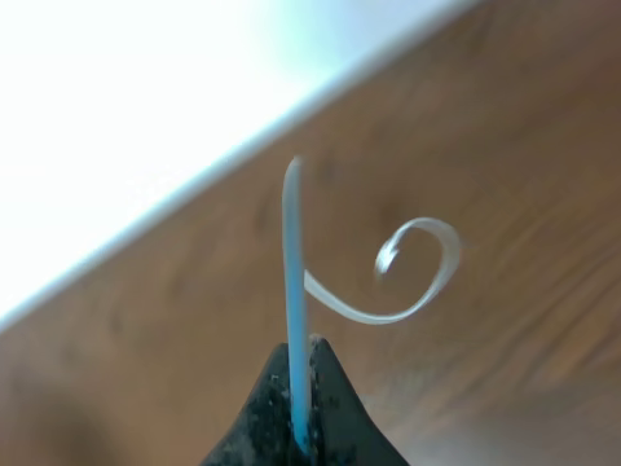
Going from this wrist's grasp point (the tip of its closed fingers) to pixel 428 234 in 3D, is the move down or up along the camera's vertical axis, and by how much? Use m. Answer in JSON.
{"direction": "up", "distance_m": 0.033}

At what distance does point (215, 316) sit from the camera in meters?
0.475

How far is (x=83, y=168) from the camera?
397mm

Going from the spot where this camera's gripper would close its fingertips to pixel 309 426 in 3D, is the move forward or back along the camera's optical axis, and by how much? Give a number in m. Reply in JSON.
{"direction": "back", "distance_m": 0.030}

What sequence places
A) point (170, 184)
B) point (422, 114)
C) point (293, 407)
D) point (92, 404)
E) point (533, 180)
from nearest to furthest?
point (293, 407)
point (533, 180)
point (422, 114)
point (170, 184)
point (92, 404)

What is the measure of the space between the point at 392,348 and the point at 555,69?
0.971 ft

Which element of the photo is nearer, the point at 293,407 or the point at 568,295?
the point at 293,407

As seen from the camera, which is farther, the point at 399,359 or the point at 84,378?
the point at 84,378

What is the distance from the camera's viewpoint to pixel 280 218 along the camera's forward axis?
464mm

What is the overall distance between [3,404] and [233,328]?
1.304 ft

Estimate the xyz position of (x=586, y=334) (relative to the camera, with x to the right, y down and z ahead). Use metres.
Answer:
(0.223, 0.082, 0.349)

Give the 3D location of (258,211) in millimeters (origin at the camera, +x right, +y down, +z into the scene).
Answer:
(-60, -24, 475)

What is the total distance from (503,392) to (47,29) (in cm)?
45.0

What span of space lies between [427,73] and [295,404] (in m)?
0.425

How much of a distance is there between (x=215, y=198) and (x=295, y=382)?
44.2cm

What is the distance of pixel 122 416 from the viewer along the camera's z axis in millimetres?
500

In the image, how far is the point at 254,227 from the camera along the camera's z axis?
47.4cm

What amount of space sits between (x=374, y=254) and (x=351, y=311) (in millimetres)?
61

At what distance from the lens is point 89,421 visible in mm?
517

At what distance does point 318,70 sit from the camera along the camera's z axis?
1.394 ft

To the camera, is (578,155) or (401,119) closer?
(578,155)

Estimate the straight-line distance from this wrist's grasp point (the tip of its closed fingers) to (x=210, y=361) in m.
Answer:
0.405

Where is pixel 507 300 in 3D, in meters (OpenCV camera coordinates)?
(0.171, 0.059, 0.374)

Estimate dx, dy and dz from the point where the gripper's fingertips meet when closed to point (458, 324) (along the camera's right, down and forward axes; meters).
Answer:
(0.138, 0.048, 0.290)

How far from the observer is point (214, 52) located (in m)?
0.346

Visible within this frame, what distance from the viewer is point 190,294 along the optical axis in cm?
49.0

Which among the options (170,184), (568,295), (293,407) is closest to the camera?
(293,407)
